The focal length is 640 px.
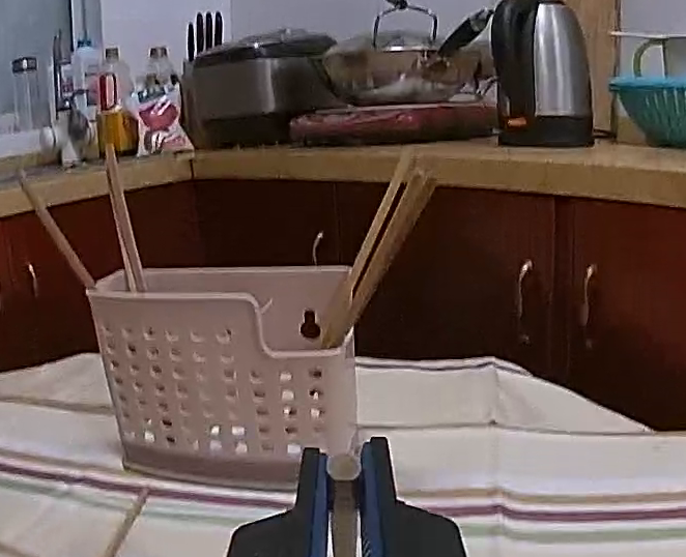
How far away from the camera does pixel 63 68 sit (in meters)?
1.391

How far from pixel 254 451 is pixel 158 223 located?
0.779 metres

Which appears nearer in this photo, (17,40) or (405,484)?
(405,484)

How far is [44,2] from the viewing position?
5.093 ft

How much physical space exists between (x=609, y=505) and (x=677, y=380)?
33.5 cm

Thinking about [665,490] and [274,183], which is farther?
[274,183]

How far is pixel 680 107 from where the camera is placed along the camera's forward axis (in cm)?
81.2

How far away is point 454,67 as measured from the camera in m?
1.064

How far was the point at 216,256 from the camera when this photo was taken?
3.882 feet

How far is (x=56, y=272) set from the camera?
973 mm

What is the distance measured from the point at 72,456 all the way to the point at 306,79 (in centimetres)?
96.0

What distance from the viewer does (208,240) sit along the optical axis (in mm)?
1181

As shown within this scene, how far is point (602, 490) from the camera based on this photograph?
392 millimetres

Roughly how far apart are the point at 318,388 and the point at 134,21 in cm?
153.9

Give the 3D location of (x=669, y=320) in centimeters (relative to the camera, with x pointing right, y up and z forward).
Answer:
(36.0, -4.3, 63.4)

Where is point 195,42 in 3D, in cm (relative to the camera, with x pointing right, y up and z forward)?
(-35.6, 57.5, 144.2)

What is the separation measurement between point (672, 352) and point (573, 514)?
35.1cm

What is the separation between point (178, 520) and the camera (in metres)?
0.394

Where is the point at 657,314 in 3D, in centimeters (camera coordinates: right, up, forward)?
(34.8, -3.7, 64.3)

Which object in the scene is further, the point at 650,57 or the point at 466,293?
the point at 650,57

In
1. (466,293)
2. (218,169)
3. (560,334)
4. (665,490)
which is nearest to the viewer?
(665,490)

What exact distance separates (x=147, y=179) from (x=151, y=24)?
31.49 inches

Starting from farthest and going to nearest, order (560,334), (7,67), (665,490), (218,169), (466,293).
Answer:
(7,67), (218,169), (466,293), (560,334), (665,490)
